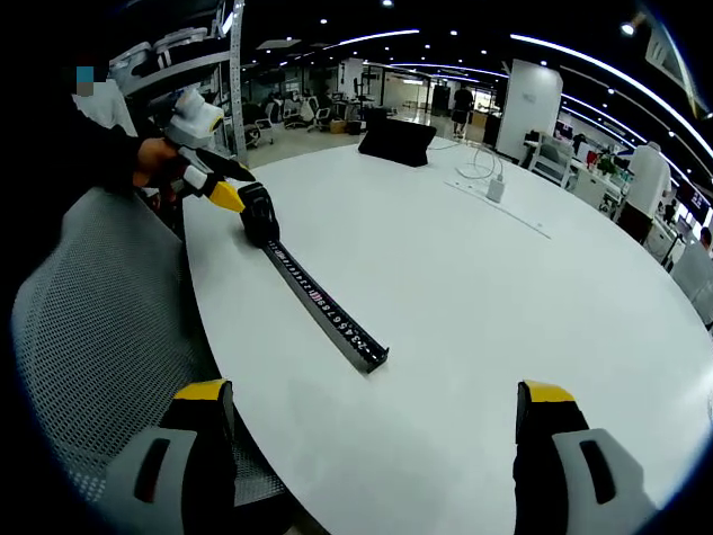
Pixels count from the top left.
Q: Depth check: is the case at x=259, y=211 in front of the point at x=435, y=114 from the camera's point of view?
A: Yes.
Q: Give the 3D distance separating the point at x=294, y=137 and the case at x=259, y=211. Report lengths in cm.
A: 437.3 centimetres.
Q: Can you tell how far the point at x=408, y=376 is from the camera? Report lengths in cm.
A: 19.9 centimetres.
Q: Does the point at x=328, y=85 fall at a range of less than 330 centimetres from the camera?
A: No.
